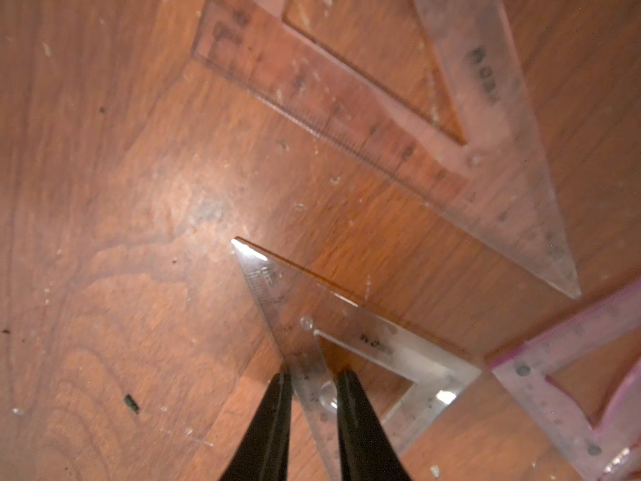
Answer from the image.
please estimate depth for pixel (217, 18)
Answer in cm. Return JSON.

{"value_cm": 6}

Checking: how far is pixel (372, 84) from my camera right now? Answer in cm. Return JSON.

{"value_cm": 6}

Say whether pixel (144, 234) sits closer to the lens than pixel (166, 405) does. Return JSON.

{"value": true}

